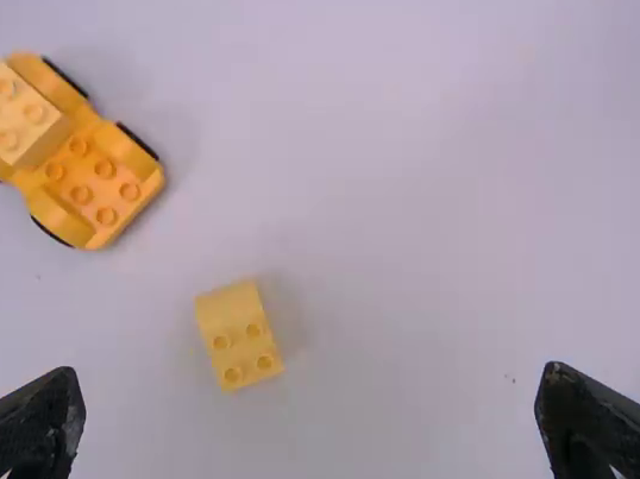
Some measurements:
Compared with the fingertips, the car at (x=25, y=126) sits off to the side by 0.125m left.
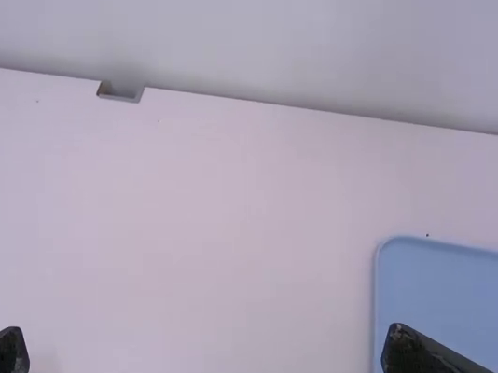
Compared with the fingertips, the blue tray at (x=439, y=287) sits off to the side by 0.247m right.
